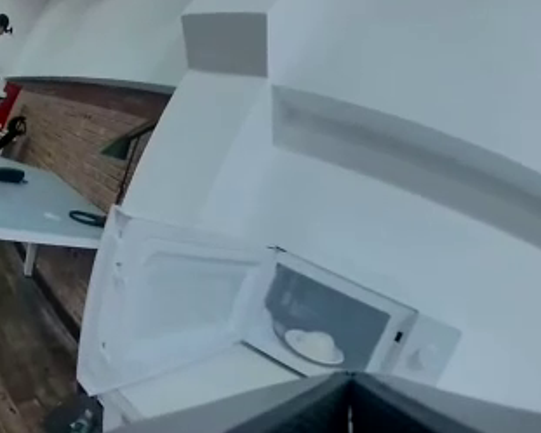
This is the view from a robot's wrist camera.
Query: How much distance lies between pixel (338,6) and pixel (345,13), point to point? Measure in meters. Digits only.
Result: 0.06
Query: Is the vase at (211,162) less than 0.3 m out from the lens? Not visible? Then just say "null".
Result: null
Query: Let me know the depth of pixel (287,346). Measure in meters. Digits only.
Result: 0.57
